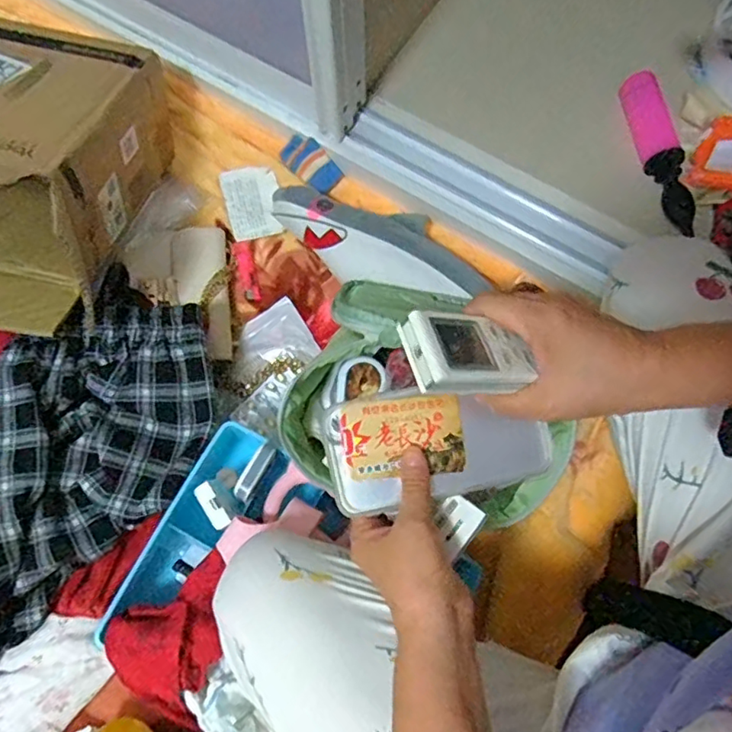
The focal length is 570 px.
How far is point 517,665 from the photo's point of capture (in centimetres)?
45.2

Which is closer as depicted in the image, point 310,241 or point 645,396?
point 645,396

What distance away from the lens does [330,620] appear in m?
0.45

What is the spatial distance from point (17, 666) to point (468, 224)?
696 millimetres

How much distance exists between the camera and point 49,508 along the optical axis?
571 millimetres

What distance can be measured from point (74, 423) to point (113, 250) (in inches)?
7.79

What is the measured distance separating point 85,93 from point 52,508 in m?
0.43

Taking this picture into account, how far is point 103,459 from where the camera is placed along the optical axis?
580 millimetres

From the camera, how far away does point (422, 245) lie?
694 mm

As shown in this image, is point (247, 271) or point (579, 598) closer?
point (579, 598)

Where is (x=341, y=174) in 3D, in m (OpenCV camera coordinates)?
(-0.033, -0.257, 0.773)

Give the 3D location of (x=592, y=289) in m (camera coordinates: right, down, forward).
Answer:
(0.273, -0.092, 0.690)

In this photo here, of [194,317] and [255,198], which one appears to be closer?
[194,317]

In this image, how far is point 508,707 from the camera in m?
0.41

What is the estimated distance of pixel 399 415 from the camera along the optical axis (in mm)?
400

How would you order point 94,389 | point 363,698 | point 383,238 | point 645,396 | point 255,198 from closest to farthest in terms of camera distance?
point 645,396 → point 363,698 → point 94,389 → point 383,238 → point 255,198

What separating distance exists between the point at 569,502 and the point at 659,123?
0.50 meters

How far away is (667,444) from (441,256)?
0.34 meters

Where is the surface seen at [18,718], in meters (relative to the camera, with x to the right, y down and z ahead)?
(-0.343, 0.348, 0.566)

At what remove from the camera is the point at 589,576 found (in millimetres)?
637

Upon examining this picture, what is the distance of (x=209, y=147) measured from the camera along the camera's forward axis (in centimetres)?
80.9

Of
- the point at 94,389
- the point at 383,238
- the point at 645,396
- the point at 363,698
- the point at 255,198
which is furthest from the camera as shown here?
the point at 255,198

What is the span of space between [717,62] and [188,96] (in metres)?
0.73
